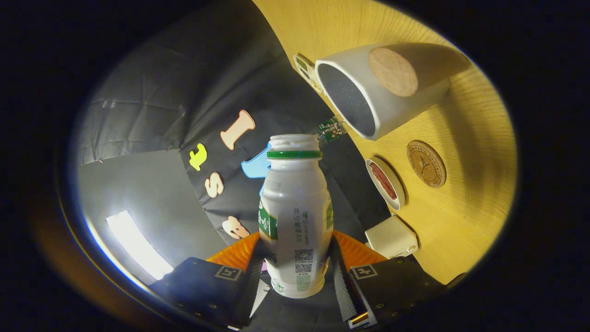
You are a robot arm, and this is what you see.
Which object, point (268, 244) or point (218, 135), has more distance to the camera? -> Point (218, 135) is more distant.
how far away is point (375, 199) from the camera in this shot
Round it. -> Close to 70 cm.
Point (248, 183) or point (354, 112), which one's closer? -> Point (354, 112) is closer.
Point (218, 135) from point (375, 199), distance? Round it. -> Roughly 109 cm.
